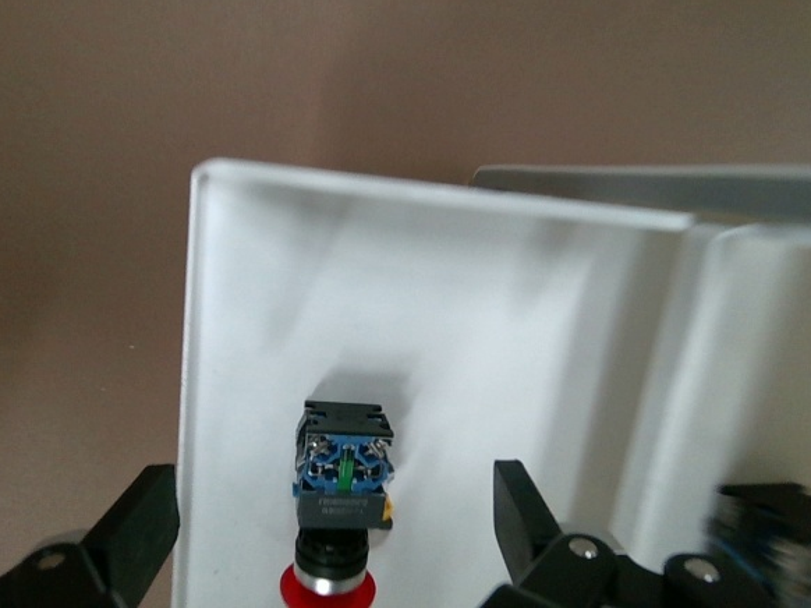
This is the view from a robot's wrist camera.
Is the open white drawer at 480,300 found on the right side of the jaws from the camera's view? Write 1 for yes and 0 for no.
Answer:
1
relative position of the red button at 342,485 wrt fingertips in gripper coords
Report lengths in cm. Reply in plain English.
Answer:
Measured from the fingertips in the gripper frame, the red button at 342,485 lies 0.0 cm to the right, 2.5 cm down and 3.9 cm forward.
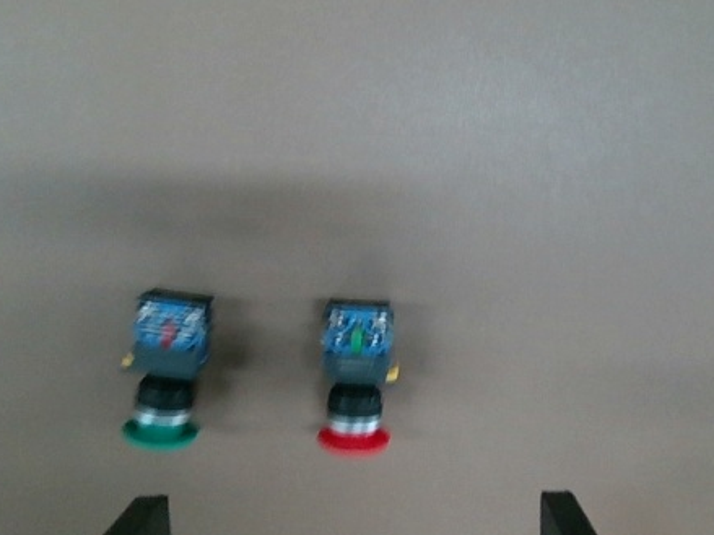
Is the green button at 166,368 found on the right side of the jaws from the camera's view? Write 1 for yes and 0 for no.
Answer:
0
